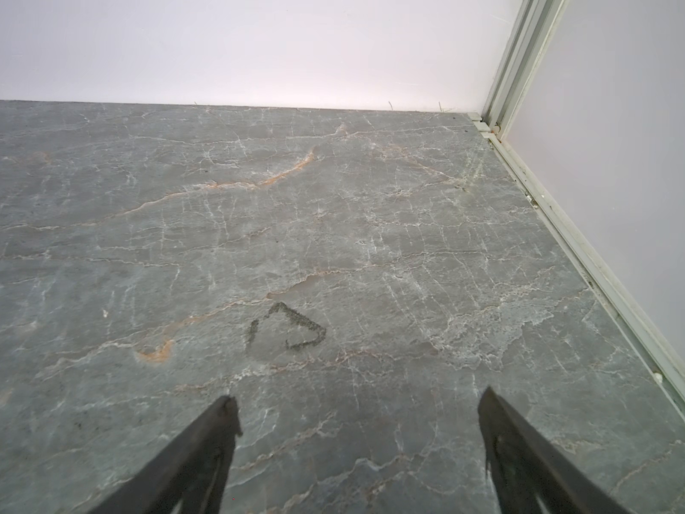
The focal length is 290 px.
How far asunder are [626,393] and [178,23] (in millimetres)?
518

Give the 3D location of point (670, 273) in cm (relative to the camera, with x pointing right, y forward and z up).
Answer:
(24.6, 20.2, -1.2)

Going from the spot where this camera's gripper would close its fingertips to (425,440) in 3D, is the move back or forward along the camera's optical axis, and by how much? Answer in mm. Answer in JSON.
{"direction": "forward", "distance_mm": 57}

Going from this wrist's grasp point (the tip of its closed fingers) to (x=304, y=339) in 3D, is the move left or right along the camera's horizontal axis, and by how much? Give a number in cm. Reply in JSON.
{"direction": "left", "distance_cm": 2.8}

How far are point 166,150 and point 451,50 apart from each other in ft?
1.208

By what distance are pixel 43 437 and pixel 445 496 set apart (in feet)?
0.646

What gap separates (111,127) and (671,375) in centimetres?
53.1

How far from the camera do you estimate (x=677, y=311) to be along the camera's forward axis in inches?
7.58

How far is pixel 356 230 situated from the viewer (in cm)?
24.4

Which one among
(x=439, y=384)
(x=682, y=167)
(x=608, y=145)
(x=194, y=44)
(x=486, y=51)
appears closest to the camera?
(x=439, y=384)

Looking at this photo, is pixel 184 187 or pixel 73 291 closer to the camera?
pixel 73 291

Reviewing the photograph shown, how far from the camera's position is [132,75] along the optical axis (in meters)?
0.365

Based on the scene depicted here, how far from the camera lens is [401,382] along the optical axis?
17.0 centimetres

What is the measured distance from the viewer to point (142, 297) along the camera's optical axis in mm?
201

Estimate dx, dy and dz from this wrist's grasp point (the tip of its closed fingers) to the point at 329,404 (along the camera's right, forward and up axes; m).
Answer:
(-0.011, 0.067, -0.029)

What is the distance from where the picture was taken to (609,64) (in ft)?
0.852

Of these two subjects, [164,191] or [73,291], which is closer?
[73,291]

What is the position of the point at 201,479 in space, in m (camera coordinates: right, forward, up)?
(-0.040, 0.086, -0.059)

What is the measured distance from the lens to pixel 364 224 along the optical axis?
249 mm

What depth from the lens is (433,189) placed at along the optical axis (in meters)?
0.281

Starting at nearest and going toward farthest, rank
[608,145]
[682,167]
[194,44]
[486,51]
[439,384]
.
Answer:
[439,384], [682,167], [608,145], [194,44], [486,51]

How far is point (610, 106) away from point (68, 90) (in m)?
0.607

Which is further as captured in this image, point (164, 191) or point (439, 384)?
point (164, 191)

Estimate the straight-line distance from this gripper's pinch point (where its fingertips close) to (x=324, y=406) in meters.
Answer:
0.074

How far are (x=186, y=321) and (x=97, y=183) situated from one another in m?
0.175

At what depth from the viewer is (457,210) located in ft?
0.865

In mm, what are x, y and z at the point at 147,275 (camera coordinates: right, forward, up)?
(-136, 212, -12)
